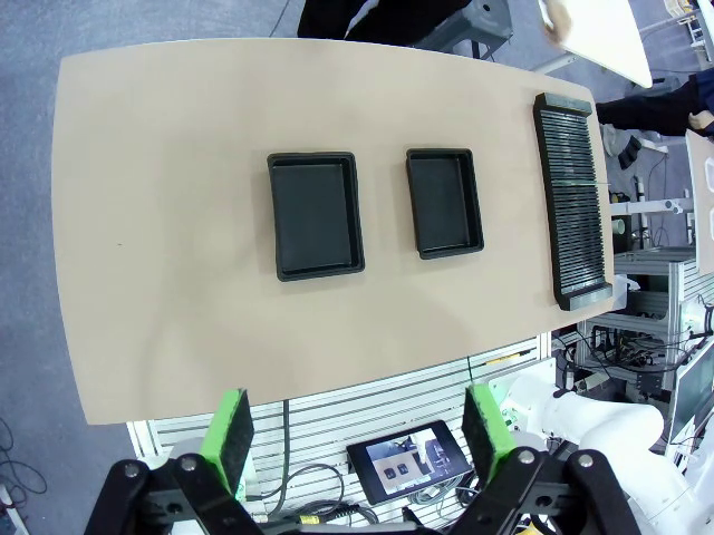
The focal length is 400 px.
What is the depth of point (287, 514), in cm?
77.4
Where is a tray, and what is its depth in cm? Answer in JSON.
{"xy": [316, 206], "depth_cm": 62.6}
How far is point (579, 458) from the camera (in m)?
0.092
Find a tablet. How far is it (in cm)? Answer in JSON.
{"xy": [395, 465], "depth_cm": 78.0}
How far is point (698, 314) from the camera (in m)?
1.292
